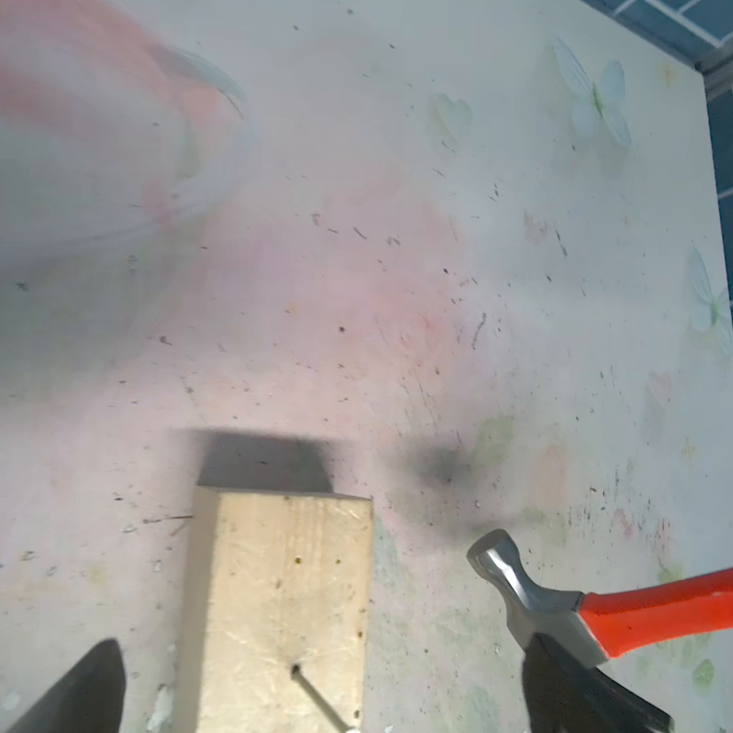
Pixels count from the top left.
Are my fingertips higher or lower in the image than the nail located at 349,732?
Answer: Higher.
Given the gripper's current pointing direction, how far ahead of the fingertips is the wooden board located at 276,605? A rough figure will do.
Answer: 8 cm.
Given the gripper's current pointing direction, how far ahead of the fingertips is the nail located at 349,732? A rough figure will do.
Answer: 6 cm.
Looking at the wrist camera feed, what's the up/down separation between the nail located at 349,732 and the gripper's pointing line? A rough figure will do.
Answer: 14 cm down.
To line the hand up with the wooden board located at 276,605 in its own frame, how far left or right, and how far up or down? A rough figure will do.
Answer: 2 cm left; 8 cm down.
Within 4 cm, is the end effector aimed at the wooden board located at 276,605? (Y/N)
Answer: N.
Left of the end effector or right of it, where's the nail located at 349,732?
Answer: Right.
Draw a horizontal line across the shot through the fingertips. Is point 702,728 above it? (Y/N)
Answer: N.
